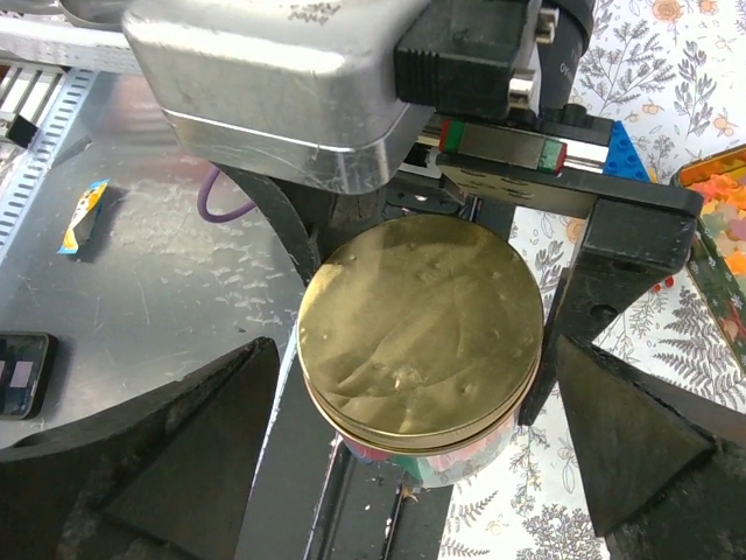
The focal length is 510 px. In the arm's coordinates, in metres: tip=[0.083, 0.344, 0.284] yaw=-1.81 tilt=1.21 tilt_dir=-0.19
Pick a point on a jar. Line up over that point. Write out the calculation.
Jar: pixel (422, 317)
Going straight down, the gripper lands at: (421, 355)
Offset right in the picture ≈ 0.000 m
Offset up in the picture ≈ 0.012 m
Picture right, in the arm's axes = (cos(yaw), sin(yaw)) = (cos(-1.81), sin(-1.81)) = (-0.237, -0.972)
Picture up, in the arm's axes = (-sin(yaw), cos(yaw)) = (0.972, -0.237)
Move = offset right × picture right + offset up × picture up = 0.000 × (-0.237, -0.972) + 0.012 × (0.972, -0.237) = (0.012, -0.003) m
Goal = tip + move = (0.083, 0.344) + (0.012, -0.003) = (0.095, 0.341) m
Length of the move = √(0.012² + (-0.003)²) = 0.012 m
Already lined up (within 0.02 m)? 0.012 < 0.02, so yes
